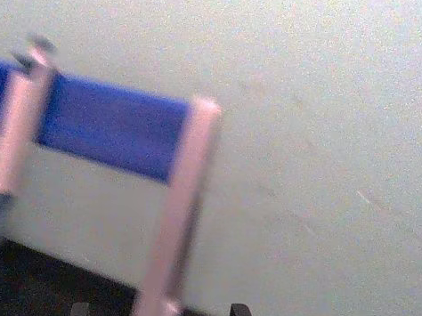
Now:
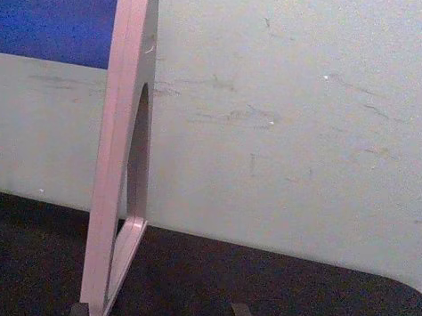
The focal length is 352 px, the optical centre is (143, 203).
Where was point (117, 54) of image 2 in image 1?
[179, 174]
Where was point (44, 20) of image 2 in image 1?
[121, 138]
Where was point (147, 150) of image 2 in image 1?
[192, 244]
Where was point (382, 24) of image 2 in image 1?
[418, 157]
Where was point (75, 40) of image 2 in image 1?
[144, 157]
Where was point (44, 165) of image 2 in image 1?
[95, 239]
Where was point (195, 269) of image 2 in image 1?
out of view
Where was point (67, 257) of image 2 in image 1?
out of view
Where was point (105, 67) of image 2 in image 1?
[167, 181]
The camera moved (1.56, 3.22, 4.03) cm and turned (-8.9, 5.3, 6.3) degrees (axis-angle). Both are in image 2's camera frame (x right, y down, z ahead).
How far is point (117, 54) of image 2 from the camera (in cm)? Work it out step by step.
Same point in image 1: (179, 174)
Lens distortion: small
Corrected for the turn = (179, 174) rotated by (8.9, -5.3, -6.3) degrees = (140, 116)
Parallax in y = 116 - 54 = 62 px
Pixels from centre = 116 - 203 = -87 px
Depth = (focal length * move down - pixels from centre * move ahead) / parallax = (352 * 3.22 - (-87) * 4.03) / 62 = (1133.44 - (-350.61)) / 62 = 1484.05 / 62 = 23.9 cm
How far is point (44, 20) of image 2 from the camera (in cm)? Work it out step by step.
Same point in image 1: (121, 138)
Lens distortion: small
Corrected for the turn = (121, 138) rotated by (8.9, -5.3, -6.3) degrees = (76, 83)
Parallax in y = 83 - 20 = 63 px
Pixels from centre = 83 - 203 = -120 px
Depth = (focal length * move down - pixels from centre * move ahead) / parallax = (352 * 3.22 - (-120) * 4.03) / 63 = (1133.44 - (-483.6)) / 63 = 1617.04 / 63 = 25.7 cm
